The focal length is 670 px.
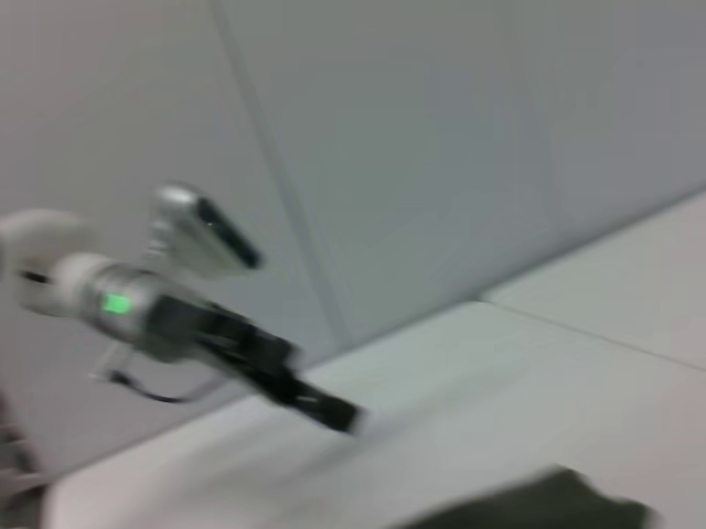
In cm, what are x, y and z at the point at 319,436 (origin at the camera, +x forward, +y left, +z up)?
(70.9, 4.3, -18.1)

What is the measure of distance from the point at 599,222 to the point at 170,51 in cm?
65.9

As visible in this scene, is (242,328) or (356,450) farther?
(356,450)

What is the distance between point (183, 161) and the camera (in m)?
0.803

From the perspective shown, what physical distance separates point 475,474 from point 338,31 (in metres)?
0.564

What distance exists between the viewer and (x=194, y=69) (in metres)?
0.792

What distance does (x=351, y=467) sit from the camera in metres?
0.631

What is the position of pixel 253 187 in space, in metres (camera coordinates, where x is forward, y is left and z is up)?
(0.835, 0.133, 0.098)

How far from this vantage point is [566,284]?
3.004ft

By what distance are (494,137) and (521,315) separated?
26.1 cm

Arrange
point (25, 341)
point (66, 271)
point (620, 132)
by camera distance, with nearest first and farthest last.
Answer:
point (66, 271) < point (25, 341) < point (620, 132)

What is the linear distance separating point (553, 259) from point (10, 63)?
2.464 feet

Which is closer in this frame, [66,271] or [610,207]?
[66,271]

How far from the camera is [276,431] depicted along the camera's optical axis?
755 mm

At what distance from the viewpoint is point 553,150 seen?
98.0 centimetres

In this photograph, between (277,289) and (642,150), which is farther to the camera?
(642,150)

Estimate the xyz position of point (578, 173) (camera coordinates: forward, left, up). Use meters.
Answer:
(1.001, -0.326, 0.138)

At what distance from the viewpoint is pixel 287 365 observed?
560 millimetres

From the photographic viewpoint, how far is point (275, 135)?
835 mm

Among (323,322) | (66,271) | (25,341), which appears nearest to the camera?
(66,271)

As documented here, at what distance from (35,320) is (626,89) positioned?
86.7 cm

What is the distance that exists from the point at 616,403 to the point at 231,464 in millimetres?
390

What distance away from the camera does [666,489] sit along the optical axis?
0.470m
